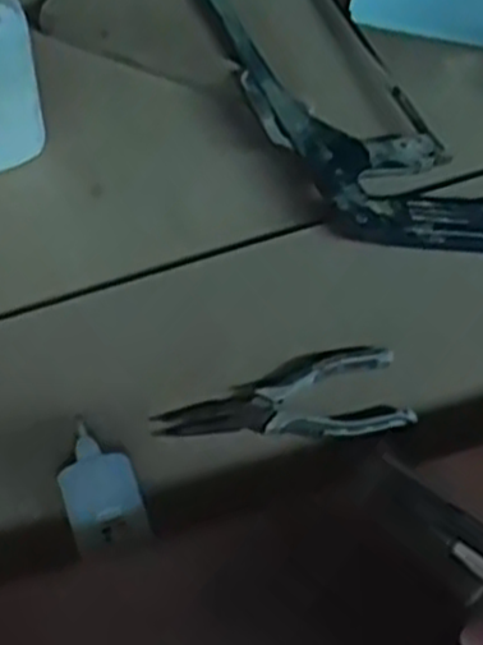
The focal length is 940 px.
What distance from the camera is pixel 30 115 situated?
0.703 metres

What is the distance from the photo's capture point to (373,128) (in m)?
0.784

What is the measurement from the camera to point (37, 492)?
580 mm

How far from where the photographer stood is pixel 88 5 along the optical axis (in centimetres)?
79.8

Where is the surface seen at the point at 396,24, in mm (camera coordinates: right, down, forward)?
(132, -251, 830)

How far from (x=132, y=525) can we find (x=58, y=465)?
0.205ft

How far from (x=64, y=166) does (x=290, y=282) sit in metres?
0.197

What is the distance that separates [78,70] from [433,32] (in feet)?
0.977

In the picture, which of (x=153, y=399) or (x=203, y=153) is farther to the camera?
(x=153, y=399)

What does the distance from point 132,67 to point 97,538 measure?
1.329 ft

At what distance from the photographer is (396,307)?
2.345 feet

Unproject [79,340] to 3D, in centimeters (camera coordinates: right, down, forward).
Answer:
(-14.5, 1.6, 84.4)

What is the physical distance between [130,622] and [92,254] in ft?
0.921

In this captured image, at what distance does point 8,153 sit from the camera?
72.0cm

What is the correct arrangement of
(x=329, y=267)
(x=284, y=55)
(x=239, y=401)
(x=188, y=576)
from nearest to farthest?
(x=188, y=576) → (x=239, y=401) → (x=329, y=267) → (x=284, y=55)

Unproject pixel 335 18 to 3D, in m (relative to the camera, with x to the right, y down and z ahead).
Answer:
(0.080, -0.259, 0.837)

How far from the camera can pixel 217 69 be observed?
2.532ft

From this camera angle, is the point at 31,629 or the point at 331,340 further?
the point at 331,340

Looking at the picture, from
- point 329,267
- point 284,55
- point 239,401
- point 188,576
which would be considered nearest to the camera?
point 188,576

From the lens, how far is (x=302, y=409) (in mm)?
637

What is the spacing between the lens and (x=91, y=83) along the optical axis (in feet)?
2.549

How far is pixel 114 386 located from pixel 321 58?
33.8 cm

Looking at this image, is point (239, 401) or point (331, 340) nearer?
point (239, 401)
